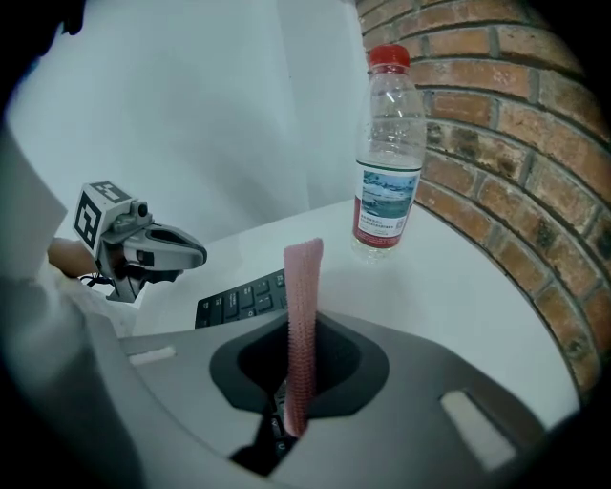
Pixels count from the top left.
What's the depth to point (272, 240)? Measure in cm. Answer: approx. 25.3 cm
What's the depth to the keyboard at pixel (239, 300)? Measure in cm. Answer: approx. 14.3 cm
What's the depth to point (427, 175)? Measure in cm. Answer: approx. 22.6 cm
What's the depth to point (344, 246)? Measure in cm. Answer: approx. 21.6 cm
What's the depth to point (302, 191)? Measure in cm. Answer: approx. 41.4 cm
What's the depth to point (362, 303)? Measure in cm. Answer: approx. 14.7 cm
